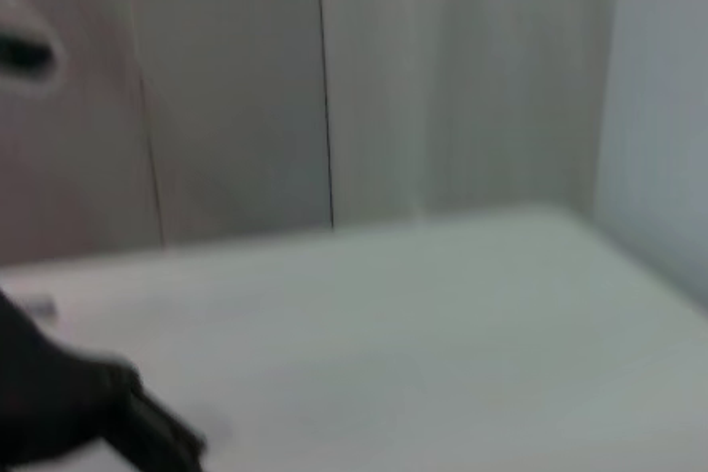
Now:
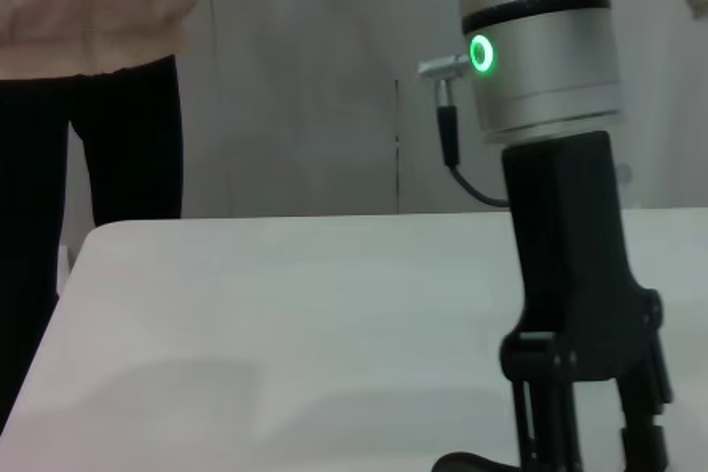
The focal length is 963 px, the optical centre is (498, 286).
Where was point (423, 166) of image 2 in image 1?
[184, 191]
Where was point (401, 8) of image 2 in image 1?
[138, 26]
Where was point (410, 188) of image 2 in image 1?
[172, 216]
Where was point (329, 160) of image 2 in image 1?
[75, 193]
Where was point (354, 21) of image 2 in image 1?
[86, 42]
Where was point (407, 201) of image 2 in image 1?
[171, 230]
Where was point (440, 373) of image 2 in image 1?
hidden
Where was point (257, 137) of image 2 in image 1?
out of view
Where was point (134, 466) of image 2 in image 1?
out of view
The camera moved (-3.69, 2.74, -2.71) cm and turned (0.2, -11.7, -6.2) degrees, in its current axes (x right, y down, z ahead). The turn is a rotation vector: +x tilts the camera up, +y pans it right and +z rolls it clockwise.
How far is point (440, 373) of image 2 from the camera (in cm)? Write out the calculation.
Same point in image 1: hidden, so can't triangulate
Estimated depth ≈ 55.5 cm
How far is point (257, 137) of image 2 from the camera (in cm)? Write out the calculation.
Same point in image 1: out of view, so can't triangulate
Estimated depth ≈ 189.6 cm
